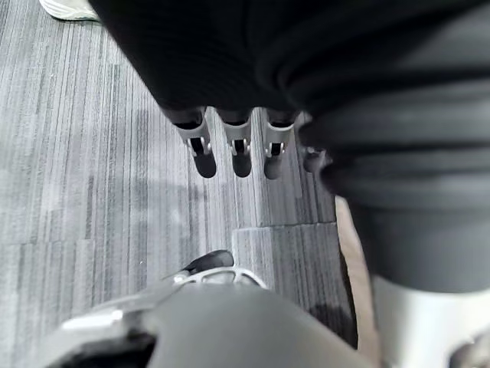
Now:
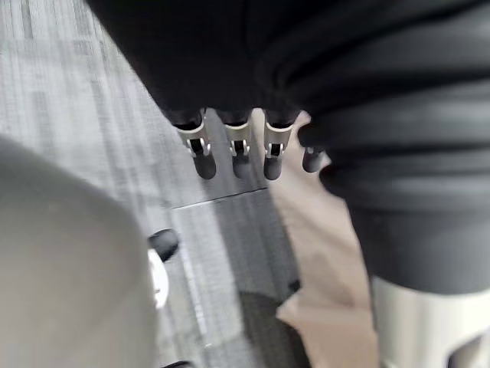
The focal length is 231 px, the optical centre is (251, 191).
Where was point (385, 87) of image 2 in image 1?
on the gripper
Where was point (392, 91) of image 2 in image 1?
on the gripper
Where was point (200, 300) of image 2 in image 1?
hidden
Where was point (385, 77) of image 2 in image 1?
on the gripper
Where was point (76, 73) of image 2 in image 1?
hidden
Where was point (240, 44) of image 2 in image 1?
on the gripper
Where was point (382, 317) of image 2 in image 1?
on the gripper
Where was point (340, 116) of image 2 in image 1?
on the gripper
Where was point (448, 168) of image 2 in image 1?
on the gripper
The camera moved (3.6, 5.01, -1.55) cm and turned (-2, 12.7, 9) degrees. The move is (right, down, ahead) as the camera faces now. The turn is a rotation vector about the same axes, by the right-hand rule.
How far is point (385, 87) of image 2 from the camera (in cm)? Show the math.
Match in image 1: it moves with the camera, so can't triangulate
Estimated depth ≈ 5.0 cm
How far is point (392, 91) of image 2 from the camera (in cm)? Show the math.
Match in image 1: it moves with the camera, so can't triangulate
Estimated depth ≈ 5.0 cm
